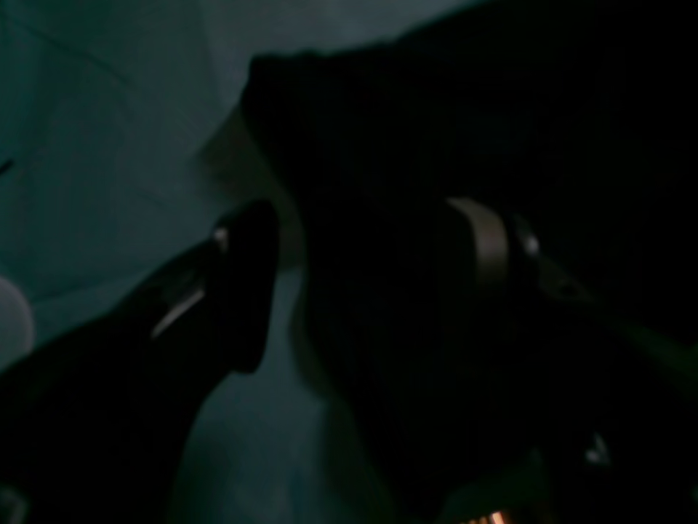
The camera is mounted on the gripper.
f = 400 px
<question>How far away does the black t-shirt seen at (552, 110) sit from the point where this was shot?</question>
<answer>19.5 cm</answer>
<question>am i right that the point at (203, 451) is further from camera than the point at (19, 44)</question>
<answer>Nope</answer>
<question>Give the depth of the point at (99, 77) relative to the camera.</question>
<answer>26.8 cm</answer>
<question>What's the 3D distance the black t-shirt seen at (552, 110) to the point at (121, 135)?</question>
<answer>25.5 cm</answer>
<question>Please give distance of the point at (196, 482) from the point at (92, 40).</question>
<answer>28.8 cm</answer>
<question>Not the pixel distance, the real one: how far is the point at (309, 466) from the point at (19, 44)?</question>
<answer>34.0 cm</answer>
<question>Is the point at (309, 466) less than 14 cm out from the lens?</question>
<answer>Nope</answer>
